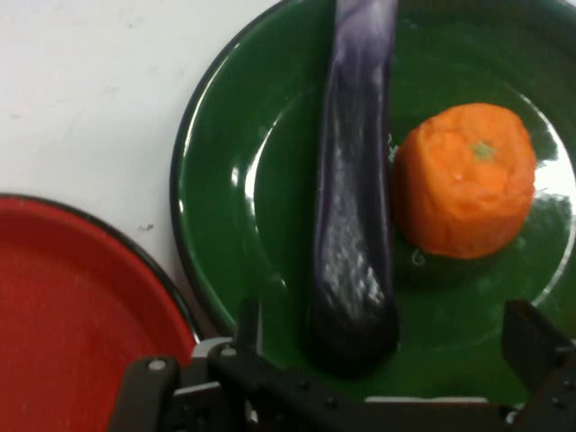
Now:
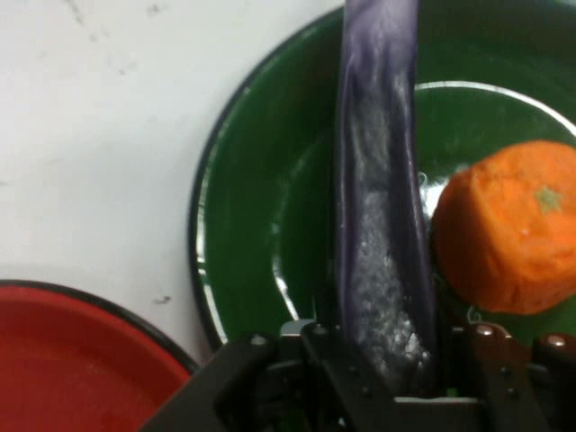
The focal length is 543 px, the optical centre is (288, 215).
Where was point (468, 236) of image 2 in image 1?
[412, 181]
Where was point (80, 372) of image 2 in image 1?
[68, 278]
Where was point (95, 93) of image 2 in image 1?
[102, 42]
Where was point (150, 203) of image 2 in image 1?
[143, 143]
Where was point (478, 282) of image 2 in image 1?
[418, 223]
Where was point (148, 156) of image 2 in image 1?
[144, 101]
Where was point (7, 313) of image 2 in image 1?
[8, 222]
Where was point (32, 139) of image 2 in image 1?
[43, 80]
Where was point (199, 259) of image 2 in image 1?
[179, 190]
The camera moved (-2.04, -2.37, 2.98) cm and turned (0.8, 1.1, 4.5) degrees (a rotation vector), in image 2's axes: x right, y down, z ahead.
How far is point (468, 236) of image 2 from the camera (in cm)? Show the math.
In image 1: (412, 181)
Lens distortion: small
Without the rotation = (412, 181) rotated by (-0.8, -1.1, -4.5) degrees = (398, 180)
Parallax in x = 398 - 468 = -70 px
Pixels from centre = 398 - 288 = 110 px
Depth = (focal length × move right - pixels from centre × move ahead) / parallax = (543 × (-2.04) - 110 × 2.98) / (-70) = (-1107.72 - 327.8) / (-70) = -1435.52 / (-70) = 20.5 cm
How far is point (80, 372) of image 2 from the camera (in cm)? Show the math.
In image 1: (68, 278)
Lens distortion: small
Without the rotation = (68, 278) rotated by (-0.8, -1.1, -4.5) degrees = (61, 304)
Parallax in y = 304 - 372 = -68 px
Pixels from centre = 304 - 215 = 89 px
Depth = (focal length × move down - pixels from centre × move ahead) / parallax = (543 × (-2.37) - 89 × 2.98) / (-68) = (-1286.91 - 265.22) / (-68) = -1552.13 / (-68) = 22.8 cm
